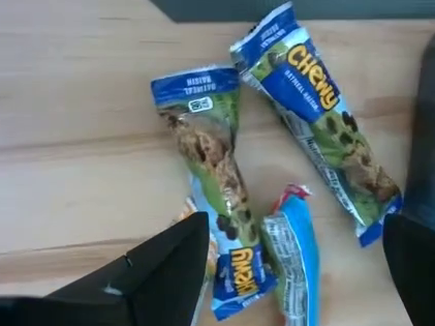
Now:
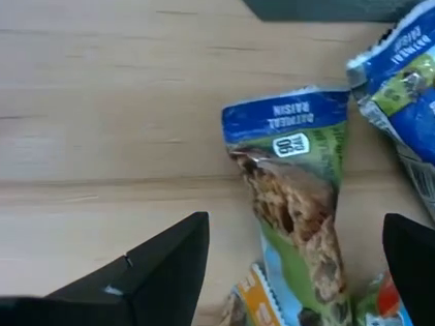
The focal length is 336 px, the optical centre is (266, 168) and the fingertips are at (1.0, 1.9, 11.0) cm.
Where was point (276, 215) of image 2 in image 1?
[193, 151]
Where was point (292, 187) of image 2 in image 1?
[203, 131]
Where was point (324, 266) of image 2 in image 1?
[229, 183]
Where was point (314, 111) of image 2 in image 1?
[215, 81]
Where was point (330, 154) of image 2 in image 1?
[228, 109]
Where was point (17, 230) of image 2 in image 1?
[4, 182]
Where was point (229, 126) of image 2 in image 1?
[156, 94]
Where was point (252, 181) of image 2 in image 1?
[176, 130]
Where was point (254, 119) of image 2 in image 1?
[174, 88]
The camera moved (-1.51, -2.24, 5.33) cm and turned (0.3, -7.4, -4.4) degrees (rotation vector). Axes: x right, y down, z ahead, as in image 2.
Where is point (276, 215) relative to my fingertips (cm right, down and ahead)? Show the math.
Same point in image 1: (193, 151)
Lens distortion: small
Without the rotation = (193, 151) rotated by (-0.3, 7.4, 4.4) degrees = (239, 149)
Shift in y = 149 - 215 = -66 px
Pixels from centre = 149 - 168 = -19 px
Depth = (focal length * move down - pixels from centre * move ahead) / shift = (336 * (-2.24) - (-19) * 5.33) / (-66) = (-752.64 - (-101.27)) / (-66) = -651.37 / (-66) = 9.9 cm
Right of the camera = (x - centre x) * depth / focal length = (276 - 266) * 9.9 / 336 = 0.3 cm
Down from the camera = (y - centre y) * depth / focal length = (215 - 168) * 9.9 / 336 = 1.4 cm
Offset = (right, down, depth) - fingertips = (0.3, 1.4, 9.9) - (1.0, 1.9, 11.0) = (-0.7, -0.5, -1.1) cm
Between the fingers? yes
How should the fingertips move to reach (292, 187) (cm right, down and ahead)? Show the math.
Same point in image 1: (203, 131)
Lens distortion: small
Without the rotation = (203, 131) rotated by (-0.3, 7.4, 4.4) degrees = (250, 130)
Shift in y = 130 - 187 = -57 px
Pixels from centre = 130 - 168 = -38 px
Depth = (focal length * move down - pixels from centre * move ahead) / shift = (336 * (-2.24) - (-38) * 5.33) / (-57) = (-752.64 - (-202.54)) / (-57) = -550.1 / (-57) = 9.7 cm
Right of the camera = (x - centre x) * depth / focal length = (292 - 266) * 9.7 / 336 = 0.8 cm
Down from the camera = (y - centre y) * depth / focal length = (187 - 168) * 9.7 / 336 = 0.5 cm
Offset = (right, down, depth) - fingertips = (0.8, 0.5, 9.7) - (1.0, 1.9, 11.0) = (-0.2, -1.4, -1.3) cm
Between the fingers? maybe
